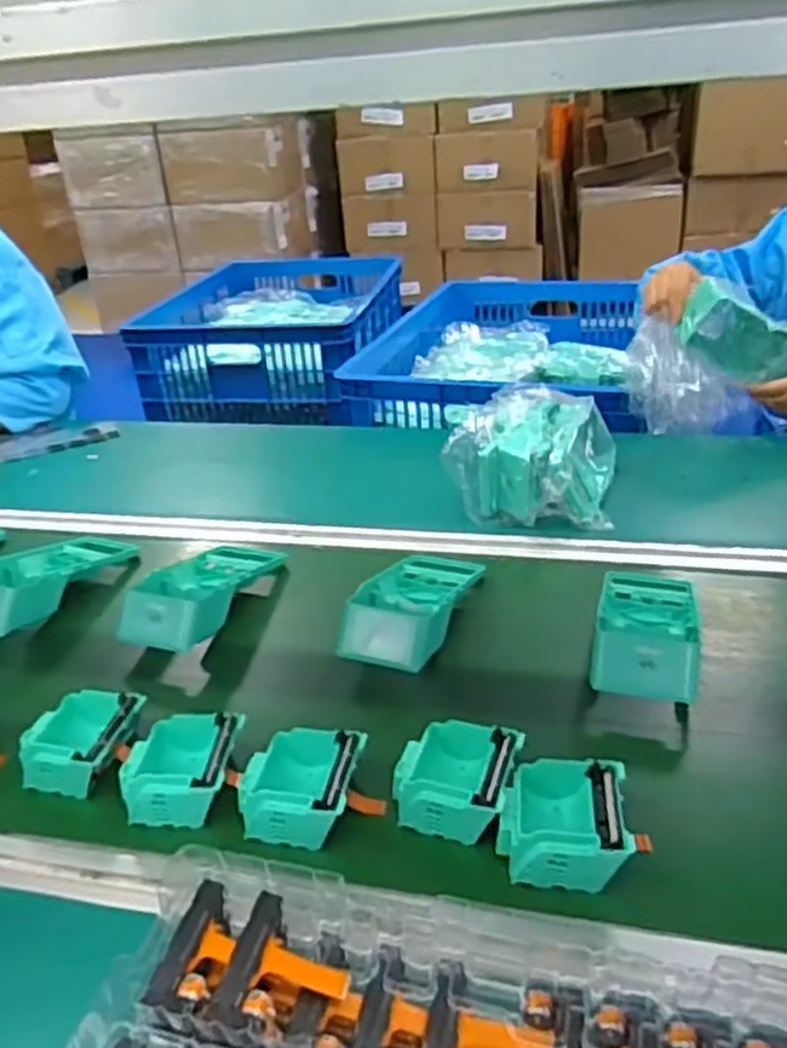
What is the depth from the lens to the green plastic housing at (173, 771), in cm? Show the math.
Opposite edges: (118, 771), (226, 771)
Actual size across the line of sight ~ 7.8 cm
Size in pixels = 226 - 118 = 108 px
Focal length ~ 800 px
Depth = focal length * actual size / size in pixels = 800 * 7.8 / 108 = 57.8 cm
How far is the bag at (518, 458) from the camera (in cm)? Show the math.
Opposite edges: (441, 454), (616, 454)
Actual size across the line of sight ~ 21.1 cm
Size in pixels = 616 - 441 = 175 px
Depth = focal length * actual size / size in pixels = 800 * 21.1 / 175 = 96.5 cm
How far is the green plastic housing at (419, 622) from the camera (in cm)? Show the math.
Opposite edges: (337, 653), (484, 566)
Actual size across the line of sight ~ 15.9 cm
Size in pixels = sqrt((484 - 337)**2 + (653 - 566)**2) = 171 px
Depth = focal length * actual size / size in pixels = 800 * 15.9 / 171 = 74.4 cm
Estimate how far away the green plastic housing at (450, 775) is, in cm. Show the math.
Opposite edges: (470, 723), (430, 836)
Actual size across the line of sight ~ 8.3 cm
Size in pixels = sqrt((470 - 430)**2 + (836 - 723)**2) = 120 px
Depth = focal length * actual size / size in pixels = 800 * 8.3 / 120 = 55.3 cm
